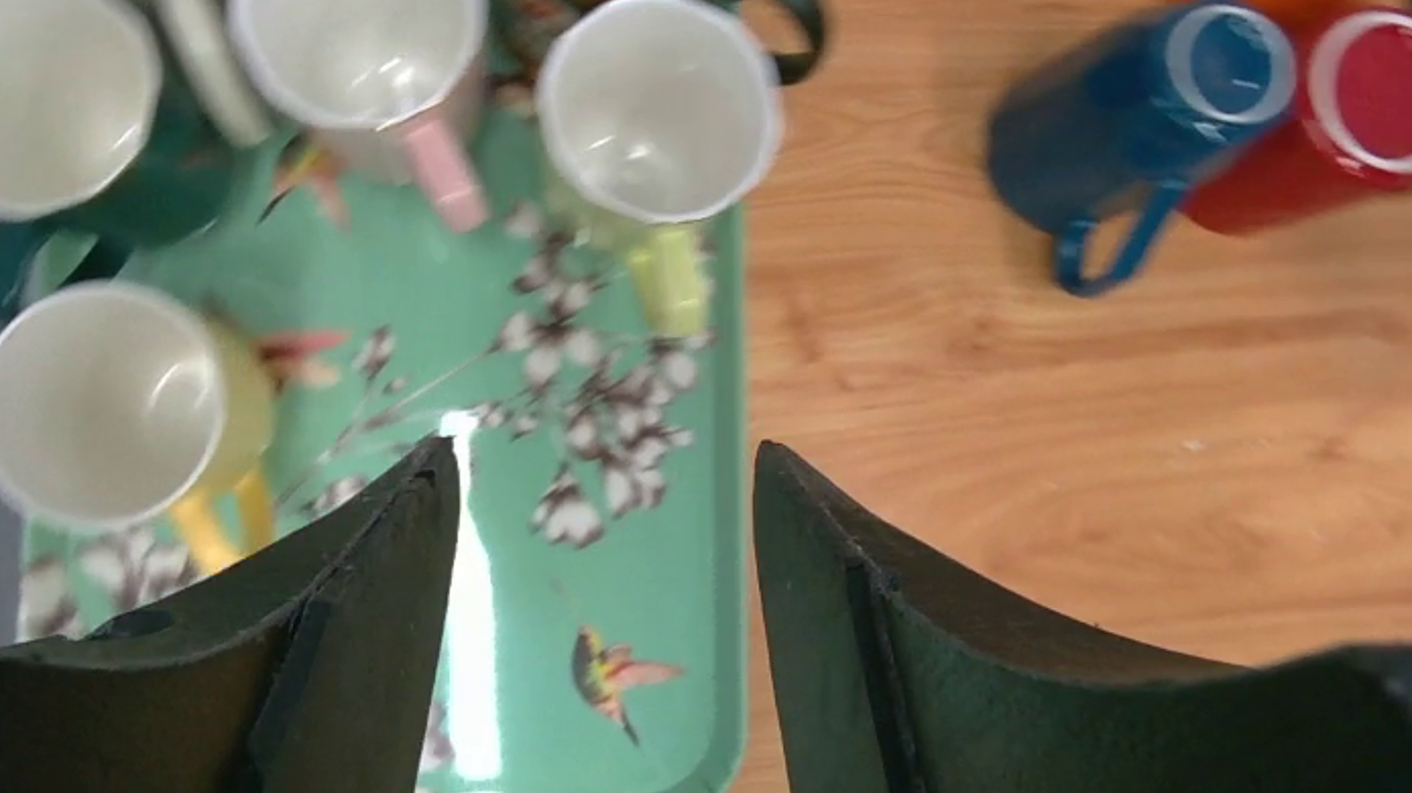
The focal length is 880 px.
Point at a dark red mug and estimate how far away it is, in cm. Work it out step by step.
Position in the image: (1366, 143)
Endpoints: (1294, 32), (1340, 207)
Size in the image = √((1340 - 1294)² + (207 - 32)²) = 181 px
Actual size ≈ 7.9 cm
Distance from the camera = focal length × actual size / size in the image = 880 × 7.9 / 181 = 38.4 cm
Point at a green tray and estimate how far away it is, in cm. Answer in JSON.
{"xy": [466, 336], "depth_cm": 40.3}
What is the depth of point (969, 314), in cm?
43.3
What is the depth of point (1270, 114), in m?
0.334
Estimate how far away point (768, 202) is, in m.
0.428
